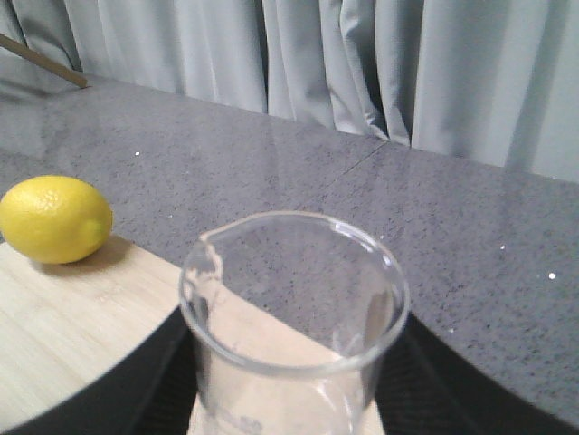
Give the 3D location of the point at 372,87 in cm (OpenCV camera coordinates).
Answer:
(9.5, -14.4, 53.3)

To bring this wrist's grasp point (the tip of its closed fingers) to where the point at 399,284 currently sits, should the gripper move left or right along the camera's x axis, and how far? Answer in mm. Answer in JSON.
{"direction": "right", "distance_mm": 23}

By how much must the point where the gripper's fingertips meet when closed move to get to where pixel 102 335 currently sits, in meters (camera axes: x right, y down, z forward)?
(-0.119, 0.047, 0.160)

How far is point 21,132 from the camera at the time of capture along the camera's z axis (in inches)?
25.36

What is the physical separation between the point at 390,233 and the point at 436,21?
8.95 inches

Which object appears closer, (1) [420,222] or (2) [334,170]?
(1) [420,222]

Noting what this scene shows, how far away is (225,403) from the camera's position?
0.304 ft

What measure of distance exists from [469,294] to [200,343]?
0.271 meters

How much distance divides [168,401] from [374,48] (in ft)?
1.614

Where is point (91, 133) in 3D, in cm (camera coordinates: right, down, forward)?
(-28.4, -10.5, 63.0)

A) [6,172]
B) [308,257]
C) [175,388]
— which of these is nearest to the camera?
[175,388]

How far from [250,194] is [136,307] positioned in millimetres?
190

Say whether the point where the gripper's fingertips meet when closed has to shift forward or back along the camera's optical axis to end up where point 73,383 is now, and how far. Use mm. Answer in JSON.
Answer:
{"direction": "forward", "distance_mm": 131}

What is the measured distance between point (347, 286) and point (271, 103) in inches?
22.38

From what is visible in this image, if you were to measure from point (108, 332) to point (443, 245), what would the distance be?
261mm

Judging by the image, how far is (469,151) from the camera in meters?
0.513

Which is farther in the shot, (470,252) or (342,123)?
(342,123)

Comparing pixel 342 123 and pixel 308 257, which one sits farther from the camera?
pixel 342 123

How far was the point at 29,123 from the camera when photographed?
0.677 metres

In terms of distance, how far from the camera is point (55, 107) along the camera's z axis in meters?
0.742

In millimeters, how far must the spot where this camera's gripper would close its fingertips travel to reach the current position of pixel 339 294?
15

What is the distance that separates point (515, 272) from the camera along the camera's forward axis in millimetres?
335

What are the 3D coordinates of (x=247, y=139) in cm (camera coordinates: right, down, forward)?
(-6.0, -9.1, 58.5)

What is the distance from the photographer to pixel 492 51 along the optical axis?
18.11 inches

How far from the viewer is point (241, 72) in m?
0.658

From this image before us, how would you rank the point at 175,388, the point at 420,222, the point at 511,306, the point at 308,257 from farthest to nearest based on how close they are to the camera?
1. the point at 420,222
2. the point at 511,306
3. the point at 308,257
4. the point at 175,388

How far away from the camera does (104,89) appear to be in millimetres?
819
